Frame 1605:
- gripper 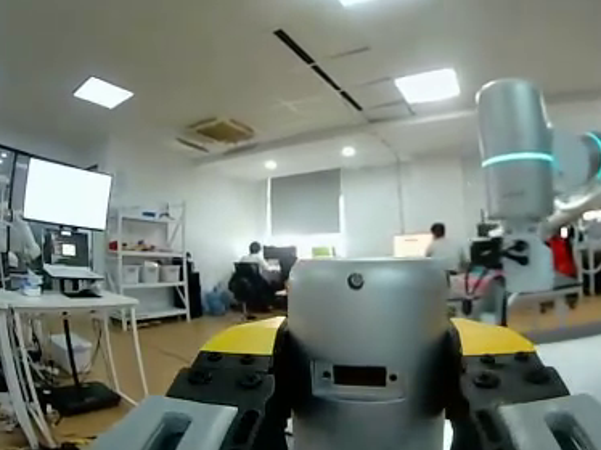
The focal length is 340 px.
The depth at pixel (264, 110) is thirteen feet.
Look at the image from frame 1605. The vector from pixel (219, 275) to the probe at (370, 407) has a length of nineteen feet.
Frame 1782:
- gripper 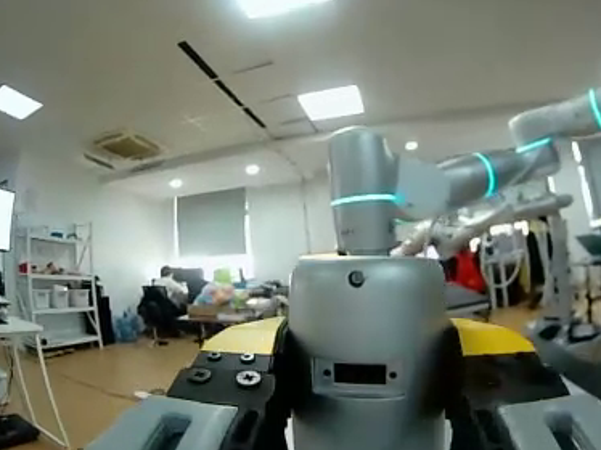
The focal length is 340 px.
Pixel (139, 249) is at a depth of eighteen feet.
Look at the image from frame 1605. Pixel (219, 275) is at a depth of eighteen feet.
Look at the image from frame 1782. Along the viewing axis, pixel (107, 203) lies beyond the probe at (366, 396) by sixteen feet.
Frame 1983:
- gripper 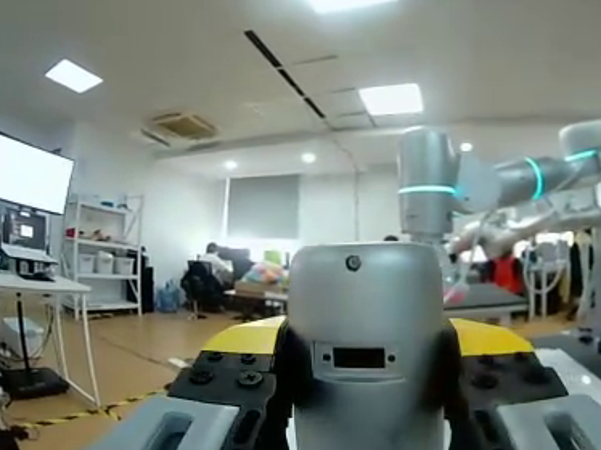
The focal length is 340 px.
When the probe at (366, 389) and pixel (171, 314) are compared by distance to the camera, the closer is the probe at (366, 389).
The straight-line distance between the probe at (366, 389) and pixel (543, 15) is nine feet.
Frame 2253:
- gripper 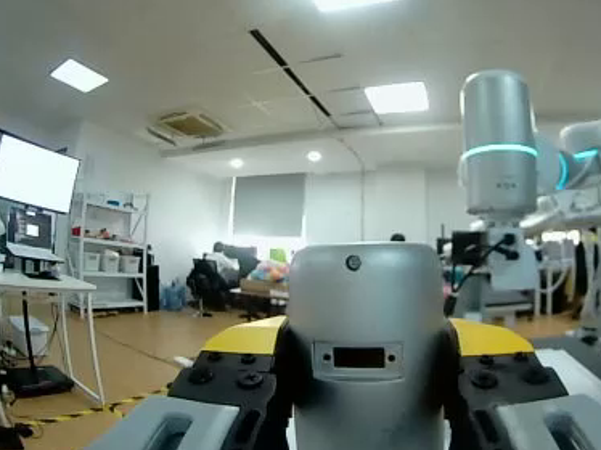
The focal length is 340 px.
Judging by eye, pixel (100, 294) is thirteen feet from the camera.
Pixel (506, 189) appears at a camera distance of one foot.
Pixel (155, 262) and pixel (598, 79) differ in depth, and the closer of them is pixel (598, 79).
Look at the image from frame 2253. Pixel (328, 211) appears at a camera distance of seventeen feet.
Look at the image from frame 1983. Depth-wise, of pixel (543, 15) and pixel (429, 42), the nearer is pixel (543, 15).
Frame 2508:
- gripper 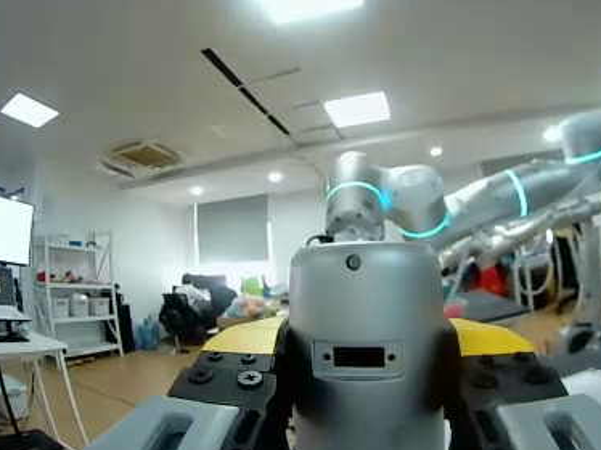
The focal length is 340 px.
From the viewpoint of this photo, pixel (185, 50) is seven feet away.
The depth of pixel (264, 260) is seventeen feet.
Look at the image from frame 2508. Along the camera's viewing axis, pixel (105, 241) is fifteen feet out.
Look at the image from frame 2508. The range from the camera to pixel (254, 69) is eight feet.
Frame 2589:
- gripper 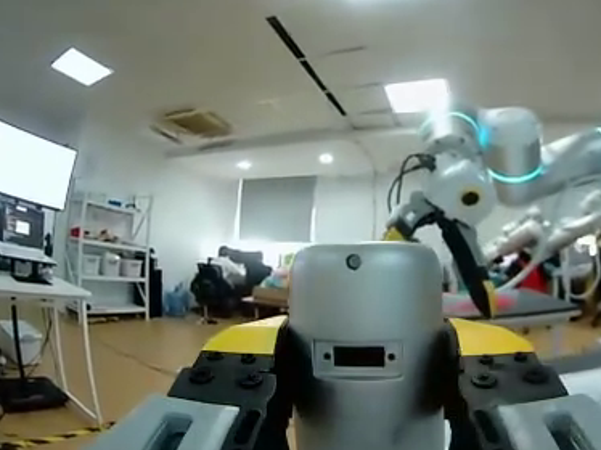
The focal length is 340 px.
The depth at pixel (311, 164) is seventeen feet.
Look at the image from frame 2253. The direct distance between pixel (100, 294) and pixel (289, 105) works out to twelve feet.
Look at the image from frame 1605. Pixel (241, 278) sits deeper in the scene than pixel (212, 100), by six feet.
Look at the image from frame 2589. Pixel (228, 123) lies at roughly thirteen feet from the camera.
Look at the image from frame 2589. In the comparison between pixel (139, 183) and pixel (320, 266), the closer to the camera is pixel (320, 266).
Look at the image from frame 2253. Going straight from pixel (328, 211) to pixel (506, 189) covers sixteen feet.
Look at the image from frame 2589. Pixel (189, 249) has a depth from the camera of eighteen feet.
